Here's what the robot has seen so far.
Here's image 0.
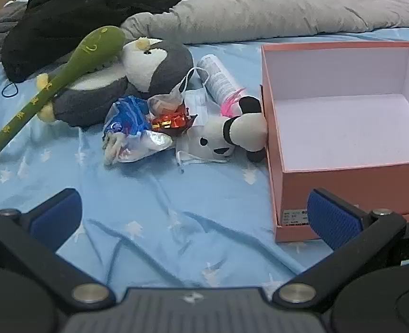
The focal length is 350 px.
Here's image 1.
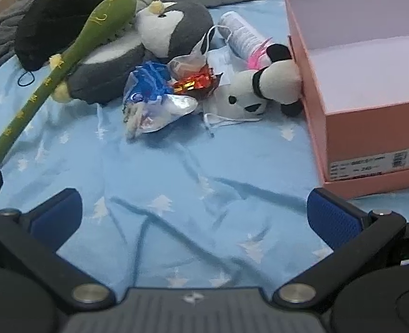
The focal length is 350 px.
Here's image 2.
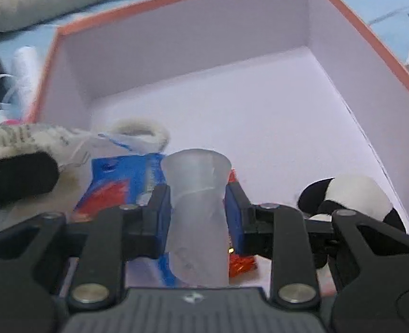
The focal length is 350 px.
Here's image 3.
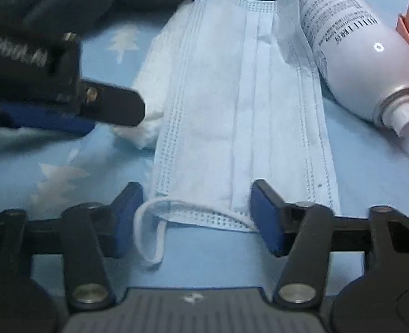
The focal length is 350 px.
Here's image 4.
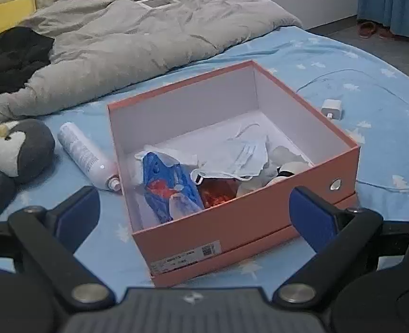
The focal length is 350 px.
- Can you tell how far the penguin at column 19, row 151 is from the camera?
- 618 millimeters
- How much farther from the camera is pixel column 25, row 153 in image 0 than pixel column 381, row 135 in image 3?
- 398 millimeters
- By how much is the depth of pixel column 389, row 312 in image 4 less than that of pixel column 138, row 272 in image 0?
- 371 millimeters
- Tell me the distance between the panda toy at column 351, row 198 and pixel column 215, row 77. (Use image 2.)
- 249 millimeters
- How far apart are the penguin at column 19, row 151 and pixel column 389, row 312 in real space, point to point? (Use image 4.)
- 689 millimeters
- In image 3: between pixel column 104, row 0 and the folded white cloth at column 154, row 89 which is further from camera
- pixel column 104, row 0
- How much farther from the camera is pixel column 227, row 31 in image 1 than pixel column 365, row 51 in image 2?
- 332 millimeters
